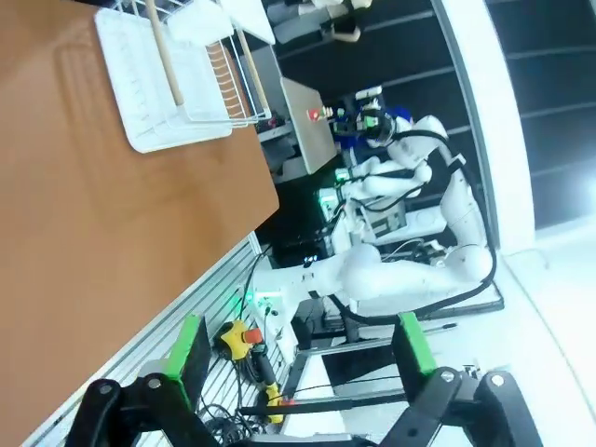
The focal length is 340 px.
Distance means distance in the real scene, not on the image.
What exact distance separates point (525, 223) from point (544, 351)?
2.321 metres

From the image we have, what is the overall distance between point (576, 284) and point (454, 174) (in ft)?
11.844

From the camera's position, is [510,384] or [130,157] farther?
[130,157]

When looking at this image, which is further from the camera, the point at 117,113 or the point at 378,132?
the point at 378,132

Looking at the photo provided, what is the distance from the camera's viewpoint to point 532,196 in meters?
4.015

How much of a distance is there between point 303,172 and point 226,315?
2057 mm

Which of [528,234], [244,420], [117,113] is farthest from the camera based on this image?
[528,234]

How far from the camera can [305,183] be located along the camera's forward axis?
2095 mm

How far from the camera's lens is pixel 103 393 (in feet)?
0.289

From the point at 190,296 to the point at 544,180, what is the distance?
195.93 inches

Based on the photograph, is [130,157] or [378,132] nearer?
[130,157]

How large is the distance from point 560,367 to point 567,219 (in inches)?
113.68

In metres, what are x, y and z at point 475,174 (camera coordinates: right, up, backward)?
(2.573, 0.781, -4.374)

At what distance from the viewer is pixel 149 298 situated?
1.658 ft

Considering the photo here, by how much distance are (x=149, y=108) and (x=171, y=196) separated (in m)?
0.185

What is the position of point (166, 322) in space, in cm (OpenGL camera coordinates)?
(-27.0, -19.4, -64.4)

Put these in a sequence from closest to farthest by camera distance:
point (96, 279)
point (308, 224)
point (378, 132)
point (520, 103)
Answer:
point (96, 279) → point (378, 132) → point (308, 224) → point (520, 103)

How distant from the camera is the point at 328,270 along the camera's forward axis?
3.194 ft

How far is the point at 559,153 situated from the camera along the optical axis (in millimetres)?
3662

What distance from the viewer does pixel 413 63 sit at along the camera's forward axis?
4016 millimetres

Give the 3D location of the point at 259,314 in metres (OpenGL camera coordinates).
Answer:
(-0.112, -0.255, -0.981)

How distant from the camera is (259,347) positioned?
35.17 inches

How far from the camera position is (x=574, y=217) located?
390.3cm
